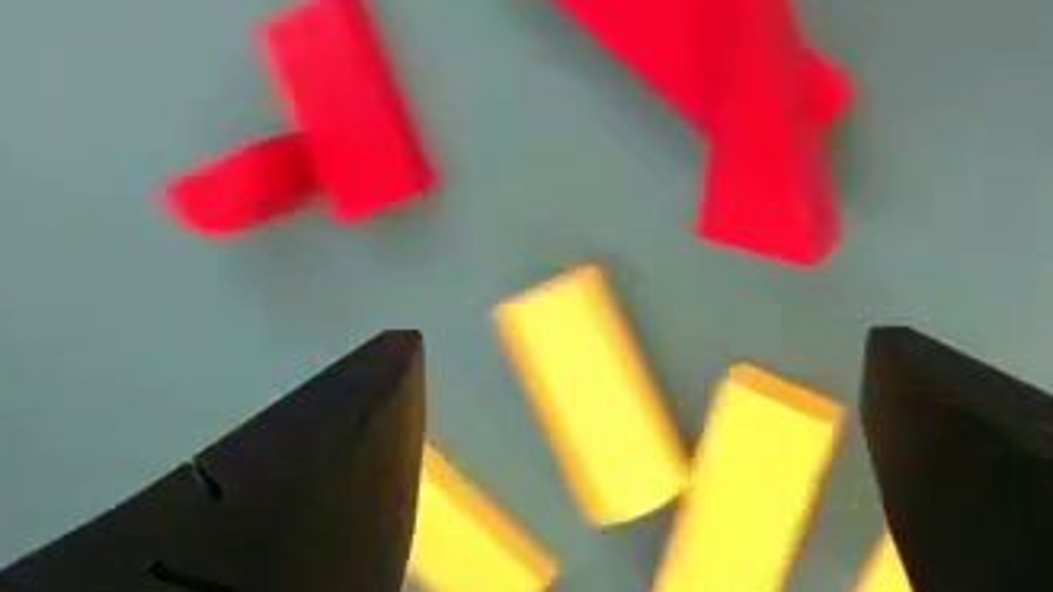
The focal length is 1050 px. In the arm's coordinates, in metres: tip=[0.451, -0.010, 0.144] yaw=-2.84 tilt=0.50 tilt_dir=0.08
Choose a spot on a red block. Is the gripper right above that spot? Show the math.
Red block: at (772, 203)
Going straight down, the gripper lands at: (924, 147)
Gap right in the image ≈ -0.024 m
Gap up in the image ≈ -0.008 m
Image right, in the arm's axes = (cos(yaw), sin(yaw)) = (cos(-2.84), sin(-2.84)) = (-0.955, -0.297)
Image up, in the arm's axes = (-sin(yaw), cos(yaw)) = (0.297, -0.955)
Move = gap right × image right + gap up × image up = -0.024 × (-0.955, -0.297) + (-0.008) × (0.297, -0.955) = (0.021, 0.015) m
Target = tip + move = (0.451, -0.010) + (0.021, 0.015) = (0.472, 0.005) m
Length of the move = √(0.021² + 0.015²) = 0.026 m
Lined up (within 0.02 m)? 0.026 ≥ 0.02, so no
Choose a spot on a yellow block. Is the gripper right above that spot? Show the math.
Yellow block: at (772, 427)
Going straight down, the gripper lands at: (924, 147)
Gap right in the image ≈ -0.026 m
Gap up in the image ≈ -0.067 m
Image right, in the arm's axes = (cos(yaw), sin(yaw)) = (cos(-2.84), sin(-2.84)) = (-0.955, -0.297)
Image up, in the arm's axes = (-sin(yaw), cos(yaw)) = (0.297, -0.955)
Move = gap right × image right + gap up × image up = -0.026 × (-0.955, -0.297) + (-0.067) × (0.297, -0.955) = (0.005, 0.072) m
Target = tip + move = (0.451, -0.010) + (0.005, 0.072) = (0.456, 0.062) m
Length of the move = √(0.005² + 0.072²) = 0.072 m
Lined up (within 0.02 m)? 0.072 ≥ 0.02, so no
